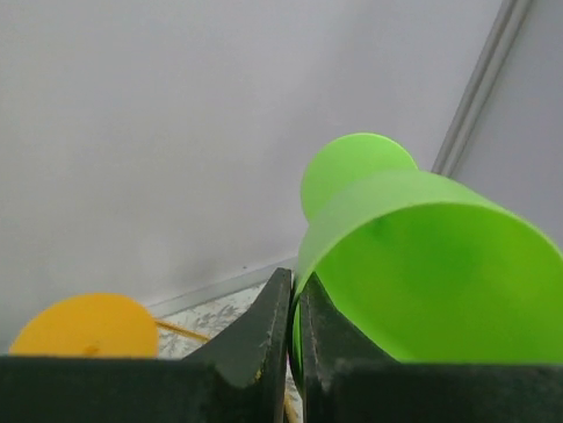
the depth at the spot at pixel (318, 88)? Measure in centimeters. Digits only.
52.4

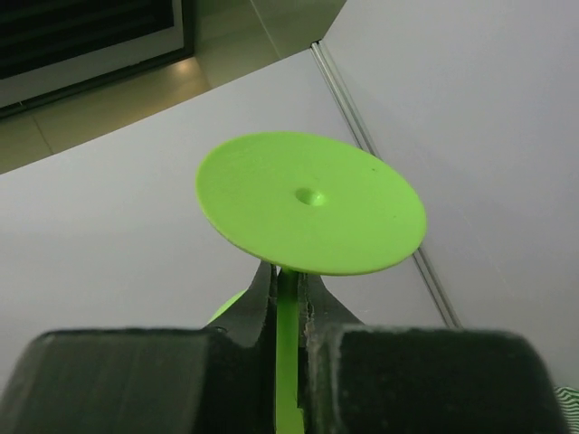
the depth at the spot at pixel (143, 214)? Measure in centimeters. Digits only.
76.6

